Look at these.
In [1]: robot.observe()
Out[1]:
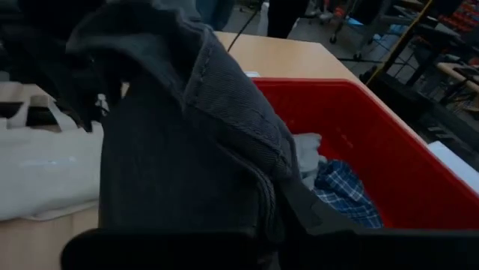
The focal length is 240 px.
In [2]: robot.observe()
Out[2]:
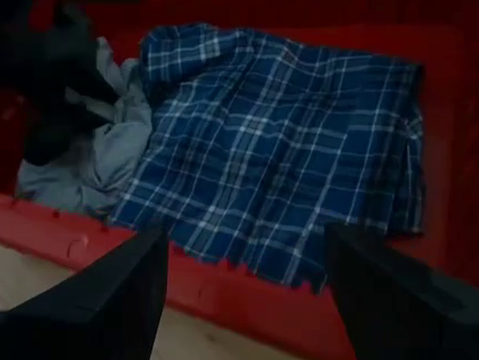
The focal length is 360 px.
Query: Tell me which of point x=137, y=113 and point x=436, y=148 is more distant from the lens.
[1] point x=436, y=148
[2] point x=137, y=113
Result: 2
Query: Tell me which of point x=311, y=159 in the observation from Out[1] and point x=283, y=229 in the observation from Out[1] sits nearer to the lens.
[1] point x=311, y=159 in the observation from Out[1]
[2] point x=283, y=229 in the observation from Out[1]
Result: 2
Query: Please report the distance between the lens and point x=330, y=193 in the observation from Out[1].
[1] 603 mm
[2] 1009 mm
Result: 1
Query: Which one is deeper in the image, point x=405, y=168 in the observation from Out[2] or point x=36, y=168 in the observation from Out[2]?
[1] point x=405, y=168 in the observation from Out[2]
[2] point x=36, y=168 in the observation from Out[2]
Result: 2
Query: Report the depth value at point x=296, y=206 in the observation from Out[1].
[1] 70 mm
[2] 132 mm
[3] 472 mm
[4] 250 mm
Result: 1
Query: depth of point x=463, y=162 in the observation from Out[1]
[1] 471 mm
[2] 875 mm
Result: 2
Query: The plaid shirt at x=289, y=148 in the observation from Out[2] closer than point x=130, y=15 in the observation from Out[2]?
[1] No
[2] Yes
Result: 2
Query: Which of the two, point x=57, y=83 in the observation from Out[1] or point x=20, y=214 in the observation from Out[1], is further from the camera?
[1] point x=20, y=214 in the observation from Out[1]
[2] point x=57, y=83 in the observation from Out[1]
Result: 1
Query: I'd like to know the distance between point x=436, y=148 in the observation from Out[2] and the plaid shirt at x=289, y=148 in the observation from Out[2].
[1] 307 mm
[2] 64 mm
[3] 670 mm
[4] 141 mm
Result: 4
